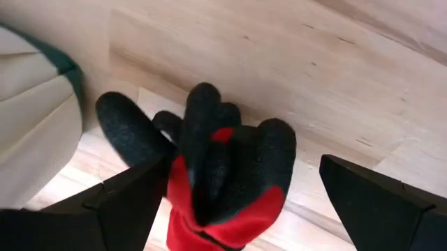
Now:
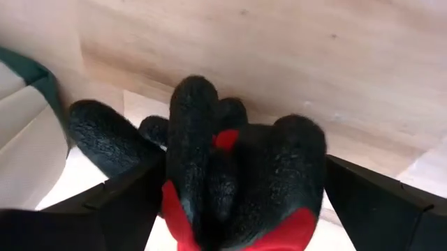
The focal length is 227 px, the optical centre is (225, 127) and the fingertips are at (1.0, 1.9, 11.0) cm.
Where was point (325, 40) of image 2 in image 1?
[306, 65]
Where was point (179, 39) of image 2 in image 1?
[193, 51]
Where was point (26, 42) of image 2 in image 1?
[62, 38]
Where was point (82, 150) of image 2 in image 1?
[105, 132]
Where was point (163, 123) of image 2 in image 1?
[172, 117]
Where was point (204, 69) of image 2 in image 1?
[210, 77]
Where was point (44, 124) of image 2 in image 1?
[68, 109]
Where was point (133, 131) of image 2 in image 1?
[147, 121]
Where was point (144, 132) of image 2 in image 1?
[156, 123]
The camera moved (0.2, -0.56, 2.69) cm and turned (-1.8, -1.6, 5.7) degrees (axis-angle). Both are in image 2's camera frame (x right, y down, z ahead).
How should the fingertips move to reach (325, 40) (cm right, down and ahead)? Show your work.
In image 1: (306, 65)
Lens distortion: small
Without the rotation = (306, 65) rotated by (1.8, 1.6, -5.7) degrees = (307, 48)
Parallax in x = 307 − 325 = -18 px
Pixels from centre = 307 − 225 = 82 px
Depth = (focal length × move right − pixels from centre × move ahead) ÷ parallax = (227 × 0.2 − 82 × 2.69) ÷ (-18) = (45.4 − 220.58) ÷ (-18) = -175.18 ÷ (-18) = 9.7 cm
Right of the camera = (x − centre x) × depth ÷ focal length = (325 − 225) × 9.7 ÷ 227 = 4.3 cm
Down from the camera = (y − centre y) × depth ÷ focal length = (40 − 127) × 9.7 ÷ 227 = -3.7 cm
From the fingertips = (right, down, depth) − fingertips = (4.3, -3.7, 9.7) − (1.0, 1.9, 11.0) = (3.3, -5.6, -1.3) cm
Between the fingers? no
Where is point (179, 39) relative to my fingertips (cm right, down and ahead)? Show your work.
In image 1: (193, 51)
Lens distortion: small
Without the rotation = (193, 51) rotated by (1.8, 1.6, -5.7) degrees = (191, 47)
Parallax in x = 191 − 179 = 12 px
Pixels from centre = 191 − 225 = -34 px
Depth = (focal length × move right − pixels from centre × move ahead) ÷ parallax = (227 × 0.2 − (-34) × 2.69) ÷ 12 = (45.4 − (-91.46)) ÷ 12 = 136.86 ÷ 12 = 11.4 cm
Right of the camera = (x − centre x) × depth ÷ focal length = (179 − 225) × 11.4 ÷ 227 = -2.3 cm
Down from the camera = (y − centre y) × depth ÷ focal length = (39 − 127) × 11.4 ÷ 227 = -4.4 cm
From the fingertips = (right, down, depth) − fingertips = (-2.3, -4.4, 11.4) − (1.0, 1.9, 11.0) = (-3.3, -6.3, 0.4) cm
Between the fingers? no
